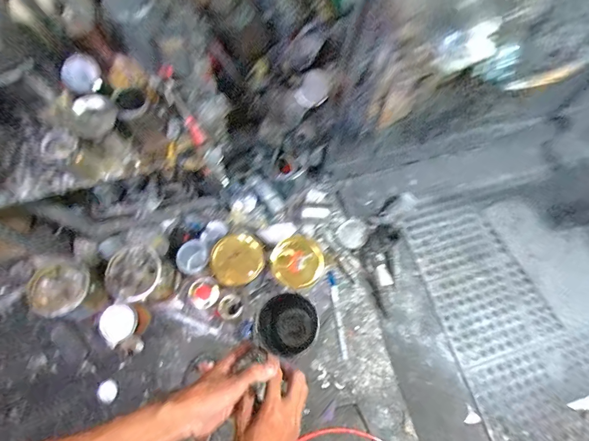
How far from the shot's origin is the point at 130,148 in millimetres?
749

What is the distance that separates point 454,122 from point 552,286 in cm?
74.0

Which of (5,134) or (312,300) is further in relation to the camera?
(312,300)

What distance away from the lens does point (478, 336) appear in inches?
45.52

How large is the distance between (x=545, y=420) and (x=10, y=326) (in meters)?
1.852

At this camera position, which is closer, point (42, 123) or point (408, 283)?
point (42, 123)

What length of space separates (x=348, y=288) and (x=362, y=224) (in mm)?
257

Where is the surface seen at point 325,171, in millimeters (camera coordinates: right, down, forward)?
(112, -179, 1194)

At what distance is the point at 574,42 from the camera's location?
2.352 feet

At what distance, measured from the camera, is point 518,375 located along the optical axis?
3.675 feet

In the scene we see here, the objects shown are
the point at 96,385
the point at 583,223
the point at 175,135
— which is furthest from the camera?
the point at 583,223

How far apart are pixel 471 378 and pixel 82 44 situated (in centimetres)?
145.3

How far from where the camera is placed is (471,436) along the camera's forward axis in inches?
41.73

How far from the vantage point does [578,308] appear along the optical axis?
1205 mm

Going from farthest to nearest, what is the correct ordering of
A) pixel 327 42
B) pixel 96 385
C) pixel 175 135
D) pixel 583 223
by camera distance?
pixel 583 223, pixel 96 385, pixel 327 42, pixel 175 135

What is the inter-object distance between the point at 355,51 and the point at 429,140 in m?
0.617

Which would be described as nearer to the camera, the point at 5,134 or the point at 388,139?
the point at 5,134

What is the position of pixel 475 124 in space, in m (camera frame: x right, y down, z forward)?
(0.620, -0.329, 1.118)

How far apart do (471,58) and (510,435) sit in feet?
3.974

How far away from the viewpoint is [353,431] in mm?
1054

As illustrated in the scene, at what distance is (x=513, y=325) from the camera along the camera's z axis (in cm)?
117.8

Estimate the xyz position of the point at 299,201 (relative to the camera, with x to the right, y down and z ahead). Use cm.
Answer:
(2.1, -7.4, 125.2)

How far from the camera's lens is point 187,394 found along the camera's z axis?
1.292 feet
